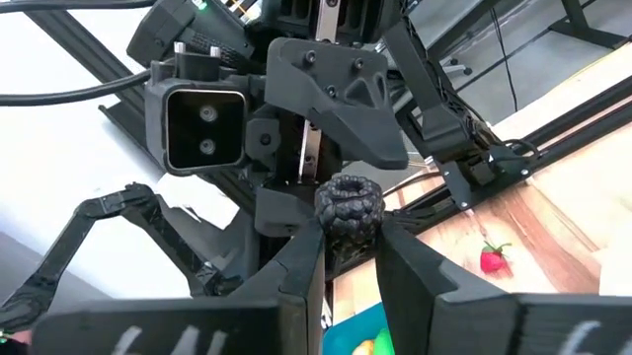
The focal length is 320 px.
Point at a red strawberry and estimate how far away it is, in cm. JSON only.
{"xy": [492, 257], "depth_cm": 45.2}
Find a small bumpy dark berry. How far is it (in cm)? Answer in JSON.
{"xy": [350, 202], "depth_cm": 10.0}
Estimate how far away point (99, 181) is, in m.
2.659
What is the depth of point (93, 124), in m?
2.723
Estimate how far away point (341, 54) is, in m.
0.149
